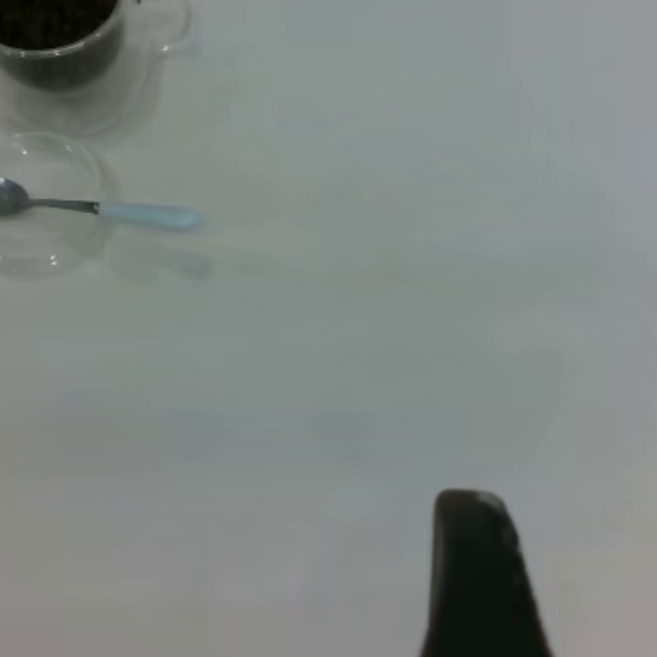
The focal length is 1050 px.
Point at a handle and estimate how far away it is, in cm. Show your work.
Location: (159, 216)
Endpoints: (100, 209), (201, 222)
Size in pixels = sqrt((201 - 100)^2 + (222 - 209)^2) = 102 px
Actual size ≈ 5.5 cm
Distance = focal length * actual size / size in pixels = 1050 * 5.5 / 102 = 56.6 cm
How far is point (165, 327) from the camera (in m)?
0.53
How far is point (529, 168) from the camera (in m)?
0.58
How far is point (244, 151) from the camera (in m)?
0.59
